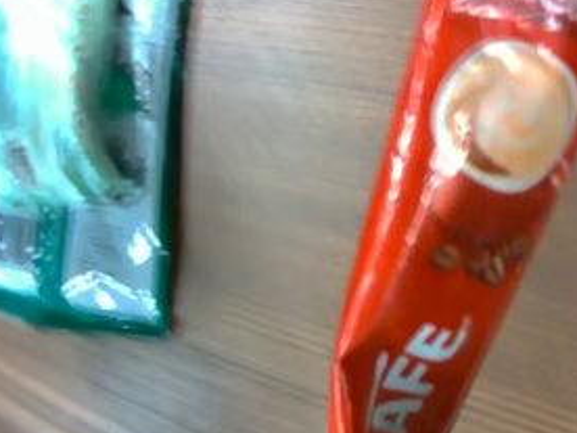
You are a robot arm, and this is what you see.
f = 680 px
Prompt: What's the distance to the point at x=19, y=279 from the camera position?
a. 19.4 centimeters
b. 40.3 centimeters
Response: b.

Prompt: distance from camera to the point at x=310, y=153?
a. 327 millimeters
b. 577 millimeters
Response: a.

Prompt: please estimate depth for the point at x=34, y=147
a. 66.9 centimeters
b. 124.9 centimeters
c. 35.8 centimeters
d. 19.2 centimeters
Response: c.

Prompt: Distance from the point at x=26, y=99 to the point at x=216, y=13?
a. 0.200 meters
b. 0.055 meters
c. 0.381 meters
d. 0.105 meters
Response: d.

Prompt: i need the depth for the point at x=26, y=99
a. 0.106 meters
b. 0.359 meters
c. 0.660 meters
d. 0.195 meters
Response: b.

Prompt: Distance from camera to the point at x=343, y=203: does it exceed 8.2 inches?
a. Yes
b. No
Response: a.

